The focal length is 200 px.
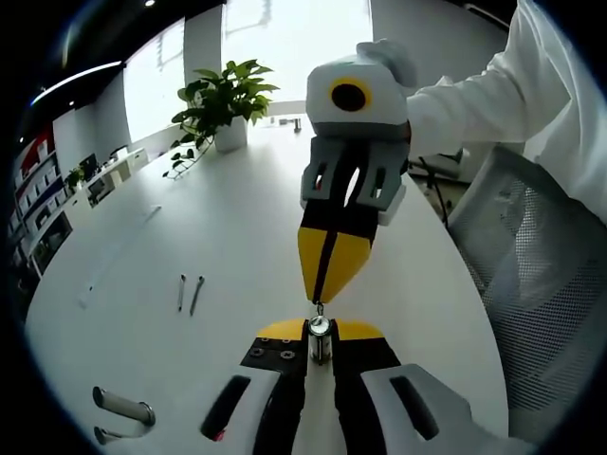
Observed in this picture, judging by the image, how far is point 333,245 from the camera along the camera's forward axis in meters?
0.129

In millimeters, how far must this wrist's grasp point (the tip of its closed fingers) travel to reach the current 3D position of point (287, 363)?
53

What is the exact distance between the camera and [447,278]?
19.6 centimetres

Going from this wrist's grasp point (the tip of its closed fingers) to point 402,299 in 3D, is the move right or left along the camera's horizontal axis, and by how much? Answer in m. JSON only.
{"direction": "right", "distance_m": 0.083}

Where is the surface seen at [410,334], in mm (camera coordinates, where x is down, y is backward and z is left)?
(94, -151, -85)

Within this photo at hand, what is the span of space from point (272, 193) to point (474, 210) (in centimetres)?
34.3

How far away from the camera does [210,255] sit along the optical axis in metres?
0.237

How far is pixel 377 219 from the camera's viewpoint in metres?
0.128

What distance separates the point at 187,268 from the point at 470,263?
38.5 centimetres

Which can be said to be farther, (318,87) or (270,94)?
(270,94)

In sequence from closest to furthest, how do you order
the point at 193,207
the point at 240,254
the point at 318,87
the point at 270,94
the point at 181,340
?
the point at 318,87, the point at 181,340, the point at 240,254, the point at 193,207, the point at 270,94

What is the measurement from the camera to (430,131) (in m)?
0.178

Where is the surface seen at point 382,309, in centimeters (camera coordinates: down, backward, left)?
(7.5, -17.5, -6.3)

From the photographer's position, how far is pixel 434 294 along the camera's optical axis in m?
0.182

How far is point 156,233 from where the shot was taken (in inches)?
10.94

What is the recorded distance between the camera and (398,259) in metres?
0.226

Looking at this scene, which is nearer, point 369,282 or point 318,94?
point 318,94

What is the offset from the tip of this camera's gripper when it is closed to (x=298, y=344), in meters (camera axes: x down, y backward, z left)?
(-0.008, 0.036, 0.012)

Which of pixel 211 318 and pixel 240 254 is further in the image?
pixel 240 254

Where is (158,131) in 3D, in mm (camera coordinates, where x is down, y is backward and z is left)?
(-1576, -2122, 2482)

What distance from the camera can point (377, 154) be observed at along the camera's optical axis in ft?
0.452

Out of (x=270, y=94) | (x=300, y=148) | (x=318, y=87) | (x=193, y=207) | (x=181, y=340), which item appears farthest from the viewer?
(x=270, y=94)

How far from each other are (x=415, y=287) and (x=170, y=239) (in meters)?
0.357

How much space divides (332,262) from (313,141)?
0.103 metres

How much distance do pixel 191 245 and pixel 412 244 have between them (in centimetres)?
31.0

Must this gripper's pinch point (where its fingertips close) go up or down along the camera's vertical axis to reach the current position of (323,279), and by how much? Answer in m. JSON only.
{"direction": "up", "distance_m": 0.028}

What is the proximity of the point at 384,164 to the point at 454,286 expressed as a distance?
0.165 metres
